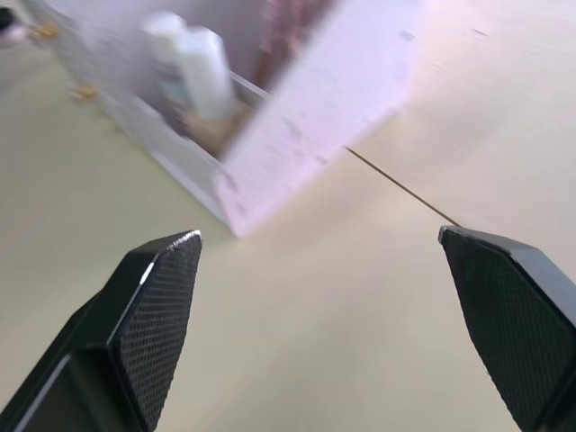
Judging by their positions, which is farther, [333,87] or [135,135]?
[135,135]

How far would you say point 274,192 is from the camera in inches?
10.41

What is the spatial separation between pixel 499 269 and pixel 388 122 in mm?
267

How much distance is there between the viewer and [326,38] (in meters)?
0.208

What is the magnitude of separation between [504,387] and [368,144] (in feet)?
0.833

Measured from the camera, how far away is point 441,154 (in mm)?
293

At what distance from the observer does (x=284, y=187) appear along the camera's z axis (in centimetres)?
27.0

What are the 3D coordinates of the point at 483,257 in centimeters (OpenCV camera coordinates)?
(4.5, 1.1, 7.9)

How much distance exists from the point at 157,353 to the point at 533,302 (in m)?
0.071

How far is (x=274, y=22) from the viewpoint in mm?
266

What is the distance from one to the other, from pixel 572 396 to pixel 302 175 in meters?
0.233

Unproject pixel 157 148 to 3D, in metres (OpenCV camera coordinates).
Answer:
(-0.100, -0.049, 0.276)

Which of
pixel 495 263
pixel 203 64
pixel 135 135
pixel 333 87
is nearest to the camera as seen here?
pixel 495 263

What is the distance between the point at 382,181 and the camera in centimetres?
28.1

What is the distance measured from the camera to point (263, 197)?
0.258m

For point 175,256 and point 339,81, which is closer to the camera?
point 175,256

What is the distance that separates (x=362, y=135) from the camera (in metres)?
0.312

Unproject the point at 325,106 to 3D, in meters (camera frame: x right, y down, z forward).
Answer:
(0.028, -0.073, 0.249)

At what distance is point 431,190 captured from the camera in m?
0.273

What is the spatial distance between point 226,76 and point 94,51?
9.9cm

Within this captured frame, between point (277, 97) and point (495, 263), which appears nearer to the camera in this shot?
point (495, 263)

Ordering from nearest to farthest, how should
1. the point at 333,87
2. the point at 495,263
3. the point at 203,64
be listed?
the point at 495,263 < the point at 203,64 < the point at 333,87

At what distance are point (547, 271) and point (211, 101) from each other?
18.8cm
